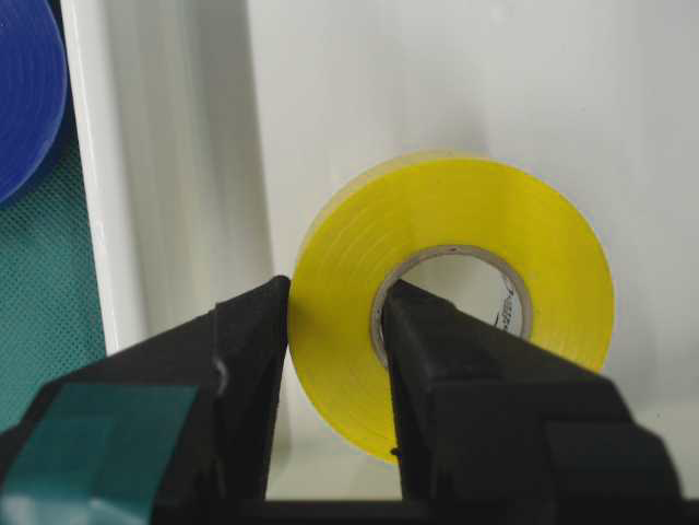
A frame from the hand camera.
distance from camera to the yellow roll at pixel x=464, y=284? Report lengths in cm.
roughly 18.9 cm
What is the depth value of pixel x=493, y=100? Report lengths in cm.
roughly 20.6 cm
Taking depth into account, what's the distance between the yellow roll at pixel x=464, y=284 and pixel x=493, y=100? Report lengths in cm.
roughly 5.7 cm
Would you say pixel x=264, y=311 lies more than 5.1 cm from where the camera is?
yes
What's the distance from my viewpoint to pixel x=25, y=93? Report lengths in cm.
roughly 17.0 cm
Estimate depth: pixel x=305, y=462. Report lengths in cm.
roughly 20.7 cm
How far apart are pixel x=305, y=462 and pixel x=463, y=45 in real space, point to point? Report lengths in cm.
roughly 12.9 cm
